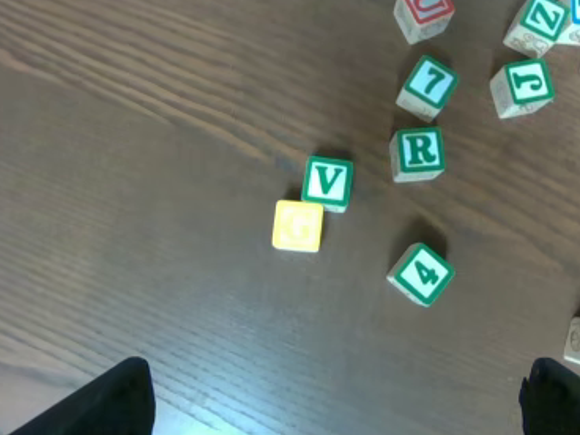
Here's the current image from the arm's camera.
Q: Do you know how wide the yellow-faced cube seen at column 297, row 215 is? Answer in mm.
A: 29 millimeters
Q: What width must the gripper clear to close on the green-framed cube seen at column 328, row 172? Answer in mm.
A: 30 millimeters
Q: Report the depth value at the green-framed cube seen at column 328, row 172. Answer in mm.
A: 334 millimeters
